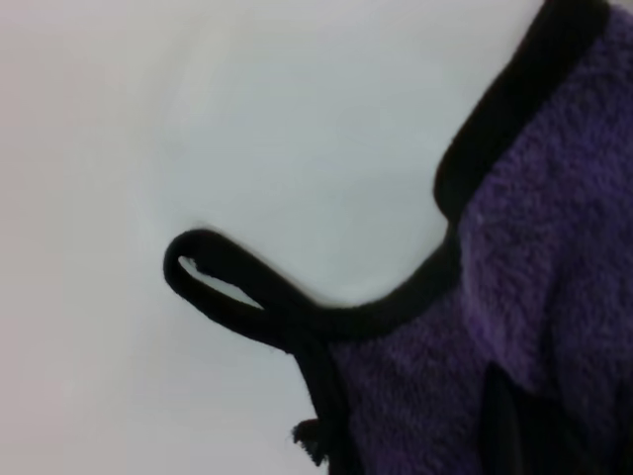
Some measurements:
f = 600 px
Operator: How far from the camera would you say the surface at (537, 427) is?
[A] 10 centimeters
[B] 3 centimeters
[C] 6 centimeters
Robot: A
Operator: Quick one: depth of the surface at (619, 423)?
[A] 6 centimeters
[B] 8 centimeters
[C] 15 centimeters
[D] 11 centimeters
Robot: D
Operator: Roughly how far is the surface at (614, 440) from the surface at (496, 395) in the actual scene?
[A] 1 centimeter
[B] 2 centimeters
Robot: B
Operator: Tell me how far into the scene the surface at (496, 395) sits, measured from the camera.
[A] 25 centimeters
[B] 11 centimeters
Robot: B
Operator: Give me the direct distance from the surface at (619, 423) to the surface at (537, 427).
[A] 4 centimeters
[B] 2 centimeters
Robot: B
